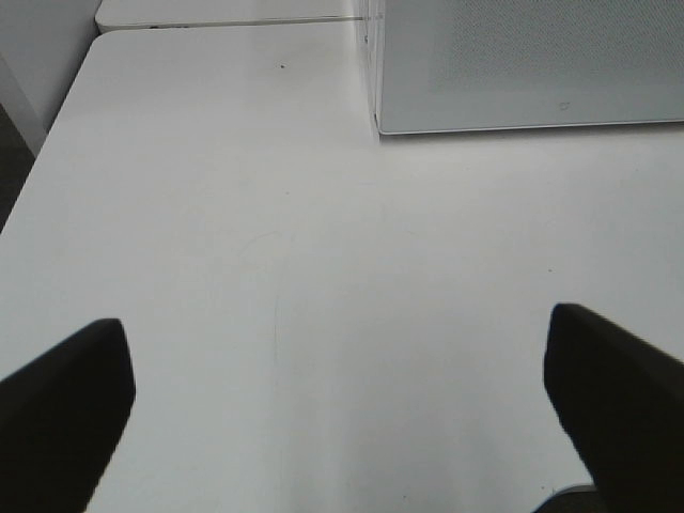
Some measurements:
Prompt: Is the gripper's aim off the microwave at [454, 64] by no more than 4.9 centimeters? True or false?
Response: false

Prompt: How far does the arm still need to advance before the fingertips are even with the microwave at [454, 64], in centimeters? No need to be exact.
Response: roughly 39 centimeters

